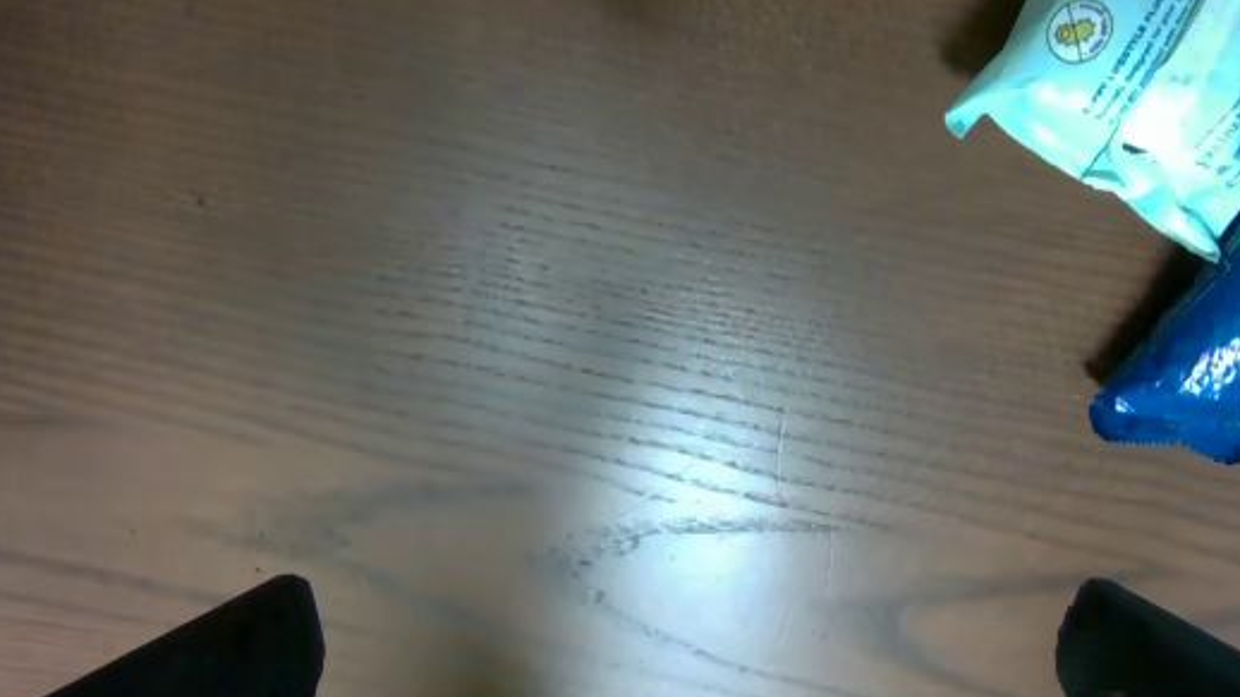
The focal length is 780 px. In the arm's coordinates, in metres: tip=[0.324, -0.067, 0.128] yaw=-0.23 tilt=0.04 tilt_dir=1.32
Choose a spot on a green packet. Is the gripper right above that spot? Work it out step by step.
Green packet: at (1195, 15)
Spot straight below the gripper: (679, 269)
Offset right in the picture ≈ 0.108 m
Offset up in the picture ≈ 0.068 m
Picture right, in the arm's axes = (cos(yaw), sin(yaw)) = (cos(-0.23), sin(-0.23)) = (0.974, -0.228)
Picture up, in the arm's axes = (-sin(yaw), cos(yaw)) = (0.228, 0.974)
Move = offset right × picture right + offset up × picture up = 0.108 × (0.974, -0.228) + 0.068 × (0.228, 0.974) = (0.121, 0.042) m
New position = tip + move = (0.324, -0.067) + (0.121, 0.042) = (0.445, -0.025) m
Distance to move = √(0.121² + 0.042²) = 0.128 m
Lined up (within 0.02 m)? 0.128 ≥ 0.02, so no
